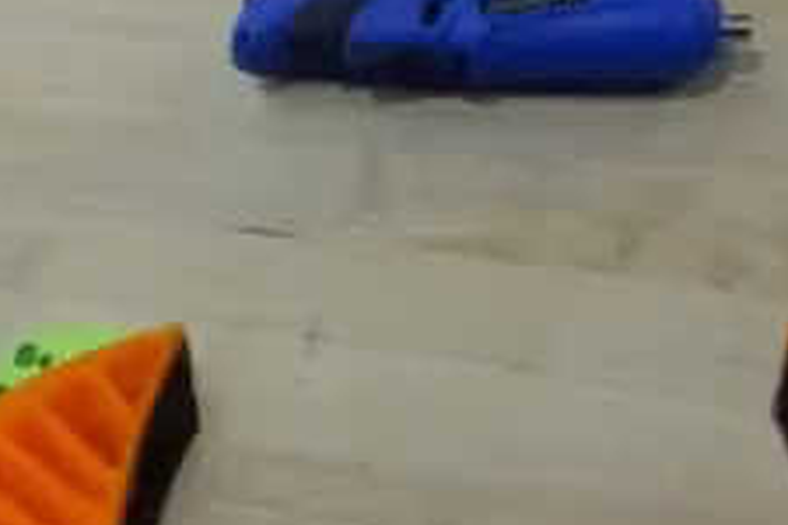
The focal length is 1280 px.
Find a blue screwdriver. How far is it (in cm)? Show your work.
Pixel: (415, 26)
Opposite edges: (236, 31), (747, 31)
Size in the image = 747 - 236 = 511 px
True size ≈ 21.5 cm
Depth = focal length · true size / size in the image = 1280 · 21.5 / 511 = 53.9 cm
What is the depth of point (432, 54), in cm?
51.2
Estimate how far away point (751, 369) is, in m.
0.509
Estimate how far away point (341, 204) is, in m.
0.562
